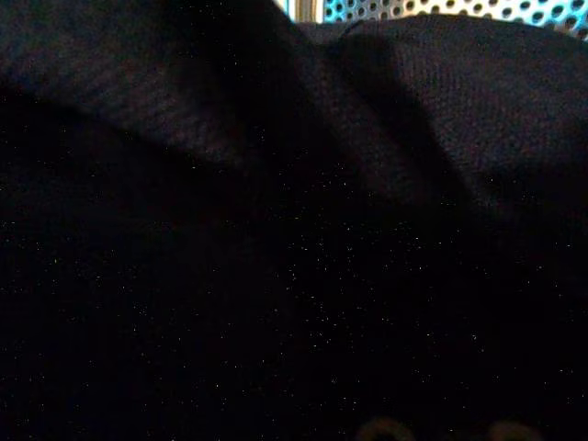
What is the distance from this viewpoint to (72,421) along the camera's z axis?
0.176 ft

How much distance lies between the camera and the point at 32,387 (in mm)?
52

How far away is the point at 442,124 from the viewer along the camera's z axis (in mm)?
70

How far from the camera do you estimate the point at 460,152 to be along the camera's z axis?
7.0 centimetres
